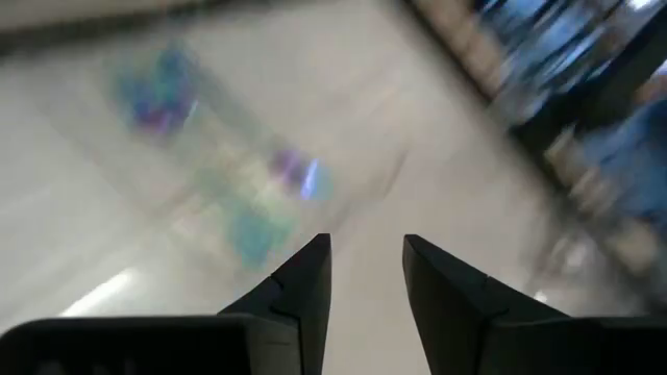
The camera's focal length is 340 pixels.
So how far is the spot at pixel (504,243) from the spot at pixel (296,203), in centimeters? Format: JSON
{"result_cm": 33.4}
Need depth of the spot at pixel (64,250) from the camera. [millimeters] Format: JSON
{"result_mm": 237}
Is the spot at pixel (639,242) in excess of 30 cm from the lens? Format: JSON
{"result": true}
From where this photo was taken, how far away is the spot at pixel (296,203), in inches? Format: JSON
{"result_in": 14.0}
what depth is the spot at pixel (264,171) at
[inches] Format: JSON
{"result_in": 13.9}
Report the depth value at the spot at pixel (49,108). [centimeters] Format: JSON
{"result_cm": 27.0}
